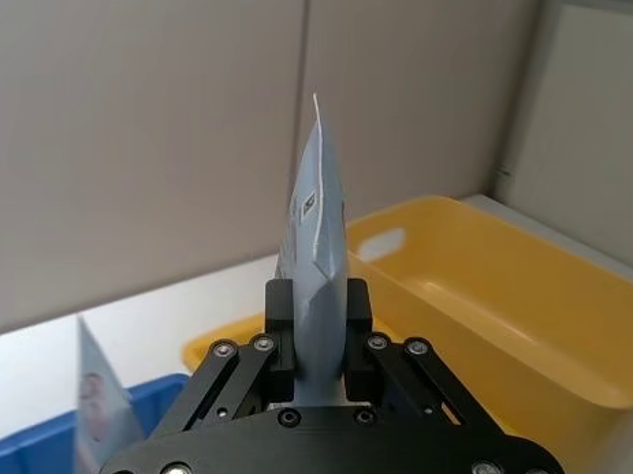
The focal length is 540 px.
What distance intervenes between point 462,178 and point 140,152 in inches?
21.22

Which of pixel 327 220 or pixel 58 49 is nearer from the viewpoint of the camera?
pixel 327 220

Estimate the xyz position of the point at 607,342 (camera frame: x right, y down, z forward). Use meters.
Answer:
(0.278, 0.101, 0.524)

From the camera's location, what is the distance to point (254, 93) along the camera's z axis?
0.542 meters

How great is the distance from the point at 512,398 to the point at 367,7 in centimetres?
42.2

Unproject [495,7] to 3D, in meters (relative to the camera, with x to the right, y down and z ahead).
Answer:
(0.240, -0.309, 0.726)

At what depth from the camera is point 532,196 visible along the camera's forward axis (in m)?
0.822

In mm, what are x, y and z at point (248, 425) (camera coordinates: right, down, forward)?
(-15, 41, 116)

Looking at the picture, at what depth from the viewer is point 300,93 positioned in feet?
1.901

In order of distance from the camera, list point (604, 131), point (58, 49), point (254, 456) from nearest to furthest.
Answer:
point (254, 456), point (58, 49), point (604, 131)

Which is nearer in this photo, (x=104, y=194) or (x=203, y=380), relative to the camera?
(x=203, y=380)

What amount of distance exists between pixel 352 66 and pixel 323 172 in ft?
1.590

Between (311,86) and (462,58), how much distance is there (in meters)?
0.262

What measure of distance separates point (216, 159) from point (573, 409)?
0.384 meters

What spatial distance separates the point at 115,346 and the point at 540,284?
1.396ft

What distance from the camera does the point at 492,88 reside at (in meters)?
0.803

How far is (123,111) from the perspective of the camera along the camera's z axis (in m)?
0.461

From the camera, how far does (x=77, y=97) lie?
430 mm

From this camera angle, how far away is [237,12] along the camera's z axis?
19.23 inches

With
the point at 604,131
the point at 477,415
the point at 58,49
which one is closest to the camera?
the point at 477,415

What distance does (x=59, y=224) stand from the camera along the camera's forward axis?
1.558 feet

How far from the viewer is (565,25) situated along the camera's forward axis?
0.730 m
